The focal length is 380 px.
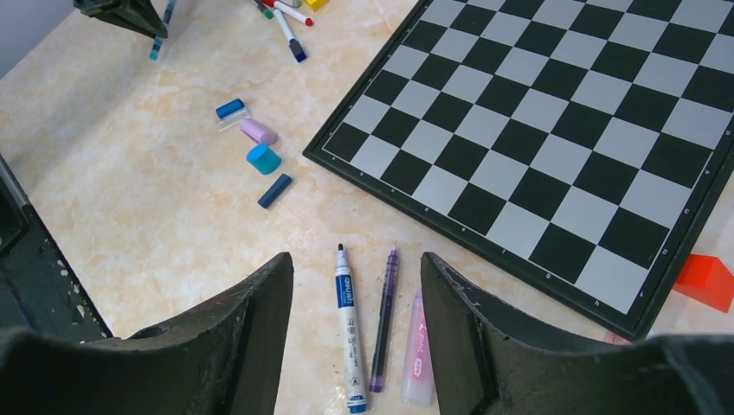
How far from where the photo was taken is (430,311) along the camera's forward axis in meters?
0.129

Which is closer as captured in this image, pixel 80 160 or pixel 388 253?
pixel 388 253

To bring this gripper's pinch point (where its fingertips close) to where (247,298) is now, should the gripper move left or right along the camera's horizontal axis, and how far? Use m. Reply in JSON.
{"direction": "left", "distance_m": 0.026}

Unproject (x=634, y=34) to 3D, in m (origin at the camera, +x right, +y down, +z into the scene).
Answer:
(0.238, -0.156, 0.328)

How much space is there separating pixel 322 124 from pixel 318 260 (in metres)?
0.153

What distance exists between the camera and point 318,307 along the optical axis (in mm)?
335

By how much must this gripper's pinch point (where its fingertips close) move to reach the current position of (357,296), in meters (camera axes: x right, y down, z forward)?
(-0.004, 0.056, 0.180)

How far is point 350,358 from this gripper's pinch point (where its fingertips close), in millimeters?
178

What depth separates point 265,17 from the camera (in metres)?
0.505

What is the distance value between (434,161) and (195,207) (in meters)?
0.269

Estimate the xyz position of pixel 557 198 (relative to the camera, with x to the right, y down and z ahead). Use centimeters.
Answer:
(15.0, -0.9, 29.4)

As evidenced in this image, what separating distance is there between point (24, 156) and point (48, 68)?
169mm

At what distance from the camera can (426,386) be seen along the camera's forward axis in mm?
278

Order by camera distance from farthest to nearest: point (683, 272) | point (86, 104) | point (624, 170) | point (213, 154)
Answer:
1. point (86, 104)
2. point (213, 154)
3. point (624, 170)
4. point (683, 272)

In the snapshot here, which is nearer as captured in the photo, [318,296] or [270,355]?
[270,355]

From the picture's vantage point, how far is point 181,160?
44.8 centimetres

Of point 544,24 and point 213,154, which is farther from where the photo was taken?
point 213,154

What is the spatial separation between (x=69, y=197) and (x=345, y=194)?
1.245 ft

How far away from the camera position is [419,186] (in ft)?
1.081

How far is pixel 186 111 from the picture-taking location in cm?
47.8

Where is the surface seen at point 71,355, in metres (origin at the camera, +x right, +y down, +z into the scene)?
(-0.032, 0.016, 0.040)

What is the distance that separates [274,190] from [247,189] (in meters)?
0.040

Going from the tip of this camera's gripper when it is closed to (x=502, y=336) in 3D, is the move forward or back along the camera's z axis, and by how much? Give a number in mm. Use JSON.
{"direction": "back", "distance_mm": 79}

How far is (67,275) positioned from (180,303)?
0.169m

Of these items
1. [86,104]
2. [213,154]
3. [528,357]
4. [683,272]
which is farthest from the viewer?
[86,104]

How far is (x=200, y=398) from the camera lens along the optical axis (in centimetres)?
6.4

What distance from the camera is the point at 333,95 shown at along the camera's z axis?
422mm
